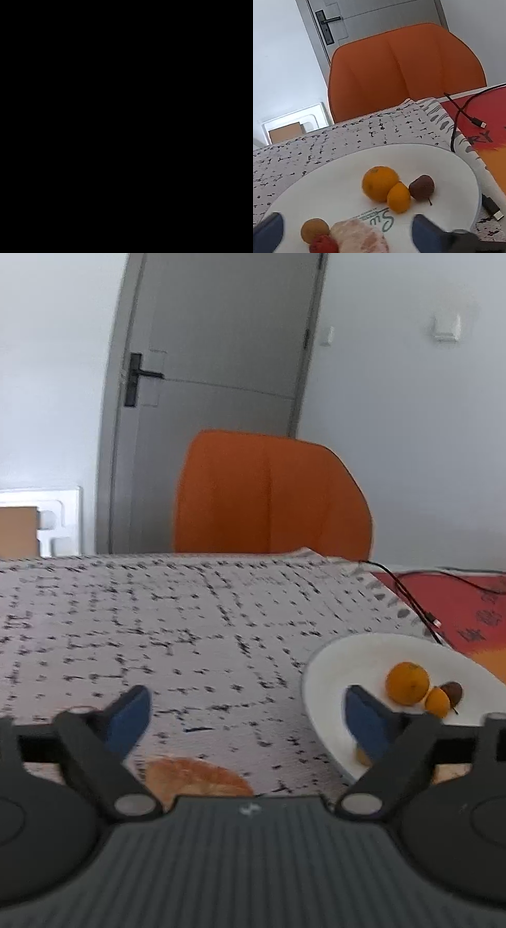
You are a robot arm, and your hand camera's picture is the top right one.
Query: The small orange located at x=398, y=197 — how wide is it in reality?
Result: approximately 2.4 centimeters
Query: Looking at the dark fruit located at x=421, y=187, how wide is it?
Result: approximately 2.5 centimeters
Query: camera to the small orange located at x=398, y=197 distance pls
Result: approximately 24.2 centimeters
